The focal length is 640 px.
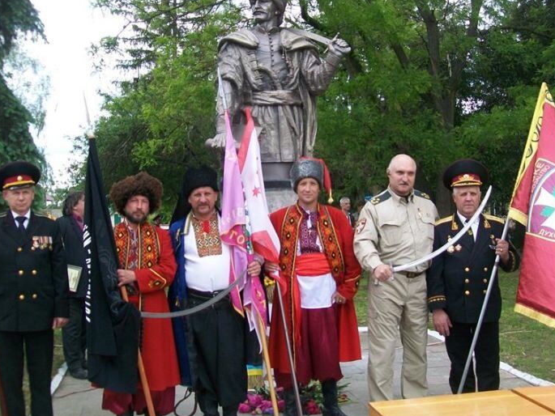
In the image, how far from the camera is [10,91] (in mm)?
8988

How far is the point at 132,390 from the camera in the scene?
165 inches

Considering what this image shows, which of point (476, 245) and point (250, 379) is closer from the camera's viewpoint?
point (476, 245)

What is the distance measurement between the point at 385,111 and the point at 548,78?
141 inches

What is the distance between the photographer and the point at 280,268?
4.63 meters

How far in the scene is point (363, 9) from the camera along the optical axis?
40.0ft

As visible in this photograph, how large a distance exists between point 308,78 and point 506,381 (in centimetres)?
333

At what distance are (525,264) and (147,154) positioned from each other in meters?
19.3

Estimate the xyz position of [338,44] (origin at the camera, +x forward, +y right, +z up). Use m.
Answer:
(5.48, 0.52, 1.41)

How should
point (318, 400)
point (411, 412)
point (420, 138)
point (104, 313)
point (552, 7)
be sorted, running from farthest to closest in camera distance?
point (552, 7) > point (420, 138) > point (318, 400) > point (104, 313) > point (411, 412)

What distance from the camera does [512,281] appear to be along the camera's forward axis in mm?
13885

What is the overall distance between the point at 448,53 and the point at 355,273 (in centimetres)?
1200

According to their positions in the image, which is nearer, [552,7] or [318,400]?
[318,400]

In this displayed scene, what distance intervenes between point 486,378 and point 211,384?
196 centimetres

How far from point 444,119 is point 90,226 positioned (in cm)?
1169

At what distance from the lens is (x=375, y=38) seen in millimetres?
12755

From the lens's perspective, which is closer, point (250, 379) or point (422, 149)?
point (250, 379)

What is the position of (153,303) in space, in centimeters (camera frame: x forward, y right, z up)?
(439, -85, -65)

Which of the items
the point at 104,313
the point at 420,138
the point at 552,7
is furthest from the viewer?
the point at 552,7

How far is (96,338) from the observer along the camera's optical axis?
13.7 feet

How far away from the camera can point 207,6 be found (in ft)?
51.3

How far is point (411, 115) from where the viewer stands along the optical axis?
14185 millimetres

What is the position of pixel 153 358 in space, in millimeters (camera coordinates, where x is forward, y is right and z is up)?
(4348, -839, -1023)
